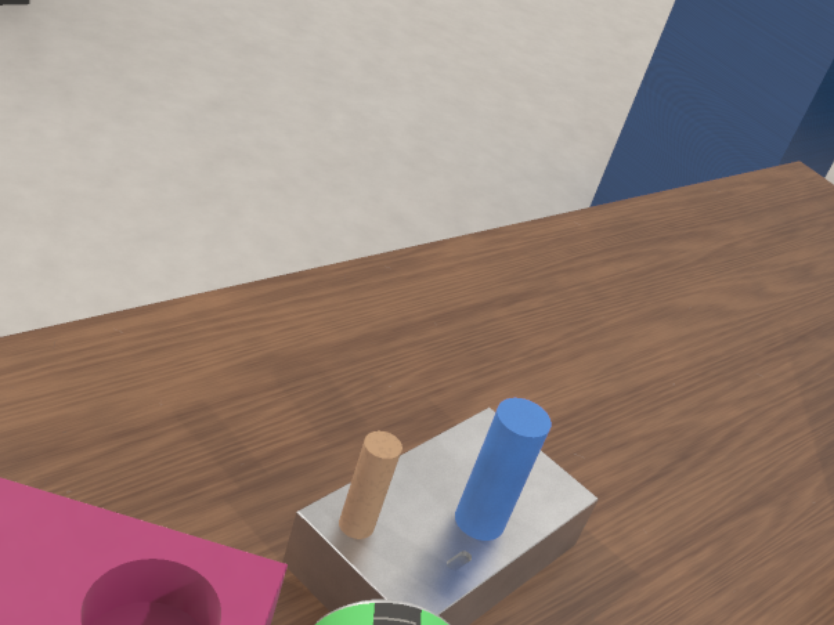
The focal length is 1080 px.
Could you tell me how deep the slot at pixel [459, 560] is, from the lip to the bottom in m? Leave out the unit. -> 0.003
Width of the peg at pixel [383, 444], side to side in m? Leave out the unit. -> 0.017
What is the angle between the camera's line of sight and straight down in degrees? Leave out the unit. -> 55
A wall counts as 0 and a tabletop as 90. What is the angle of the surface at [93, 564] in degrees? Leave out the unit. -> 90
